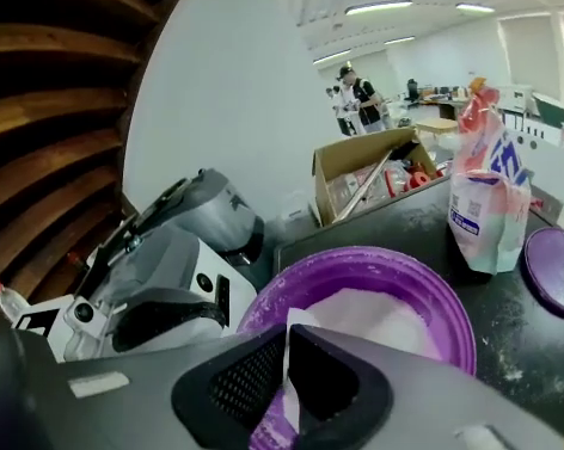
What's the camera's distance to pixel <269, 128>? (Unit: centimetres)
109.1cm

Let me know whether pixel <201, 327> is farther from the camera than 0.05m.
Yes

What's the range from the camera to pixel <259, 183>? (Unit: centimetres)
126.5cm

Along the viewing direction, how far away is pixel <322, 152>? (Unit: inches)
30.6in

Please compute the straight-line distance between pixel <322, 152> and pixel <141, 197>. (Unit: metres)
1.399m

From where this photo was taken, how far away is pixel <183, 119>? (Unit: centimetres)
100.5cm

